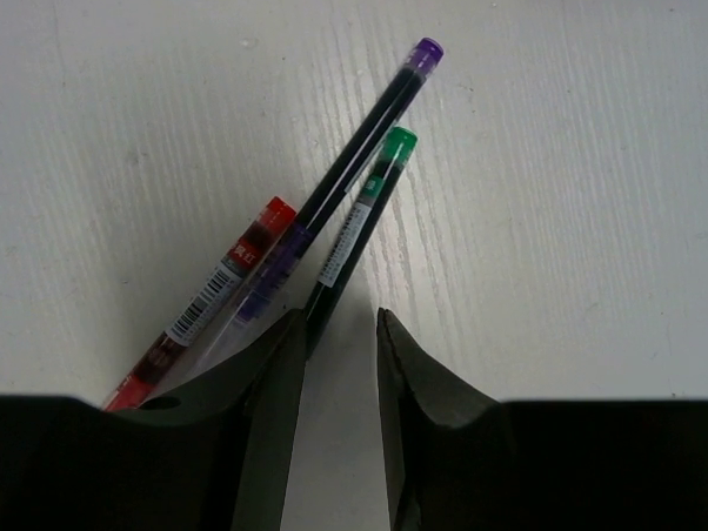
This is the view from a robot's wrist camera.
### How far does the green-capped pen near x=360, y=215 sit from point x=167, y=85?
The direct distance between point x=167, y=85 and the green-capped pen near x=360, y=215 works out to 7.7 cm.

### How far does point x=420, y=19 sit from the purple-capped pen near x=360, y=133?
The direct distance between the purple-capped pen near x=360, y=133 and point x=420, y=19 works out to 4.6 cm.

### How far does point x=652, y=240 sit from point x=692, y=311?
The direct distance between point x=692, y=311 and point x=652, y=240 works out to 3.4 cm.

### How far does point x=134, y=113 sit from point x=209, y=161?
The direct distance between point x=209, y=161 and point x=134, y=113 works out to 2.9 cm.

### Is the camera more than 40 cm away from the green-capped pen near x=360, y=215?
no

### How far does point x=420, y=19 lie from the point of view of this shot?
Point x=420, y=19 lies at roughly 15.9 cm from the camera.

